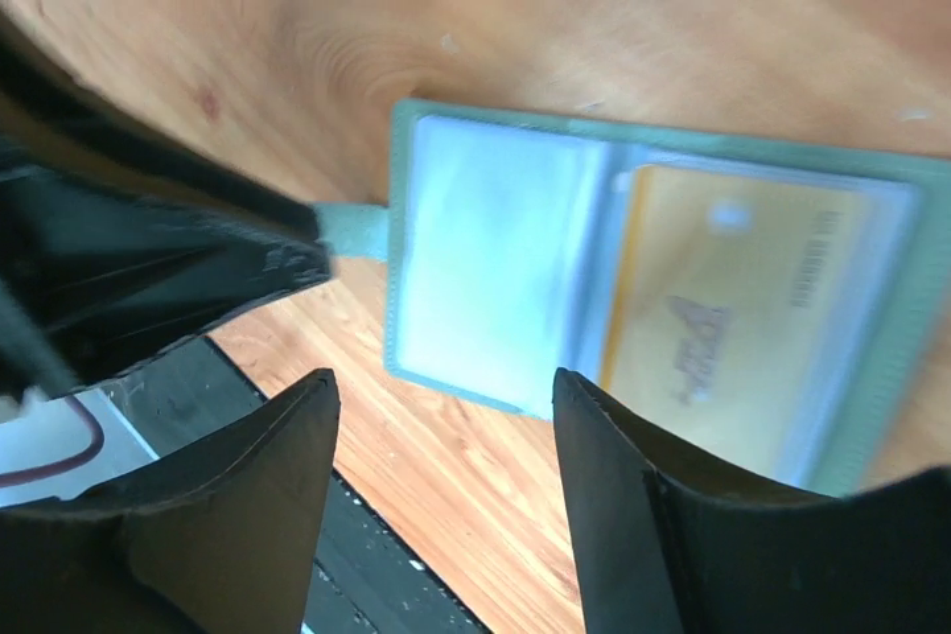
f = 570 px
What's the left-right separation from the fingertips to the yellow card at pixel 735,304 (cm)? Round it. right by 8
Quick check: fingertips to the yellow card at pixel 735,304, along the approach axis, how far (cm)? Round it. 2
